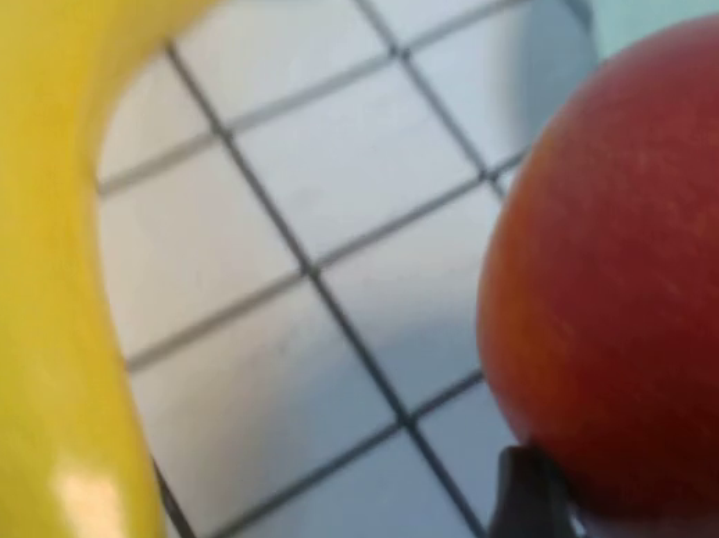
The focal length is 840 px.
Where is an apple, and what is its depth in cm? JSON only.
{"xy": [693, 314], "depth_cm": 8.7}
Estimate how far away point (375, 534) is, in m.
0.158
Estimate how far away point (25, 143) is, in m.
0.145
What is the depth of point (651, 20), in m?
0.203
